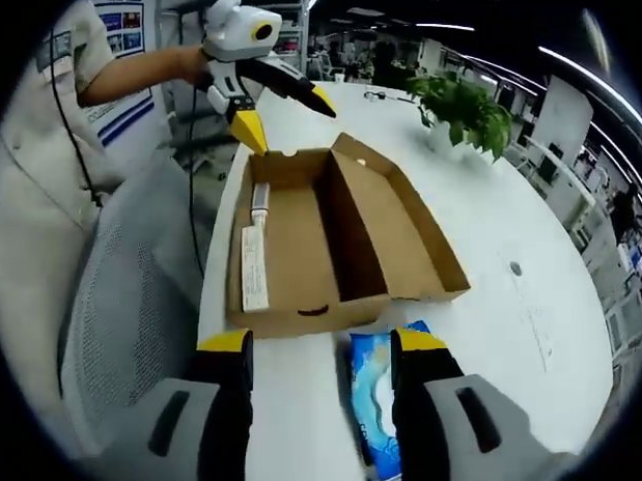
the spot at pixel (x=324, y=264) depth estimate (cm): 32
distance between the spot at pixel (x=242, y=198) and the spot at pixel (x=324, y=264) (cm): 15
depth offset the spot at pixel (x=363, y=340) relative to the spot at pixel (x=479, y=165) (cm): -40
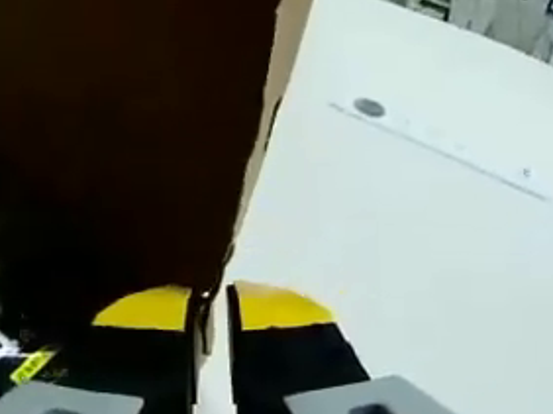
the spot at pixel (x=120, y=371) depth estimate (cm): 7
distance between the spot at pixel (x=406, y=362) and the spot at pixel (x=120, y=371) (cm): 22
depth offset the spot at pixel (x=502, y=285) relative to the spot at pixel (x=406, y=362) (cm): 6
